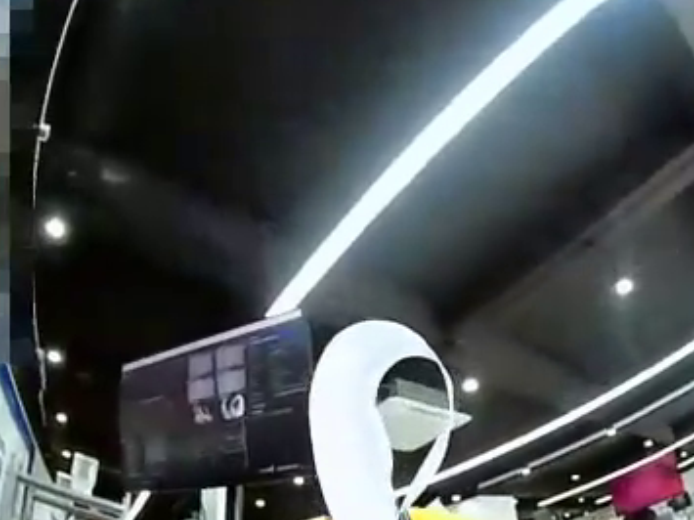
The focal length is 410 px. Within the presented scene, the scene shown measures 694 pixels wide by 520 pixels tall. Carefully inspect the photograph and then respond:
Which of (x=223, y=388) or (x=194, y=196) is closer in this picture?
(x=223, y=388)

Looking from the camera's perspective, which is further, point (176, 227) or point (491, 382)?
point (491, 382)

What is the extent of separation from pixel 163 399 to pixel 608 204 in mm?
2576

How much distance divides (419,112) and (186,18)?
129.8cm

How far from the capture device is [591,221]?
232.6 cm

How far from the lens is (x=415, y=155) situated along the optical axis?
65.93 inches

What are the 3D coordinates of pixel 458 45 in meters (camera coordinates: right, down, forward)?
(0.498, -1.061, 1.763)

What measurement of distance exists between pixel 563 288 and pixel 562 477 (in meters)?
3.984

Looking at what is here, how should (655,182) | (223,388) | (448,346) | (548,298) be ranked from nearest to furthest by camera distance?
(223,388)
(655,182)
(548,298)
(448,346)

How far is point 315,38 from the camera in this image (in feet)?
5.899

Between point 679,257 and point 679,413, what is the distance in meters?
3.169

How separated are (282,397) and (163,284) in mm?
2239

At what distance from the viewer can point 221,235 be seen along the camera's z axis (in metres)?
2.499

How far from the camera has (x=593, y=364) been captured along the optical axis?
10.537 ft

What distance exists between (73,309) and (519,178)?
336.7 cm

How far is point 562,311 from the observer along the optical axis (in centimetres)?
282.9

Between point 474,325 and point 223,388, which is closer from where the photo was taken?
point 223,388

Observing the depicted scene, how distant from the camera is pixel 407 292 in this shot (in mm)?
2795

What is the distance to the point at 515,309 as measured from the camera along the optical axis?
2850 mm

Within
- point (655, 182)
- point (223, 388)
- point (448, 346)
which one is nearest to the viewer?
point (223, 388)

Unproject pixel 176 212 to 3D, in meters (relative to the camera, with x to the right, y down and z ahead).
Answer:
(-1.045, -0.319, 2.384)

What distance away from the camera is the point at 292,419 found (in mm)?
768

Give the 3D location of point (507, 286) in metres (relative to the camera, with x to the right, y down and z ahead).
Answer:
(1.110, 0.166, 2.716)
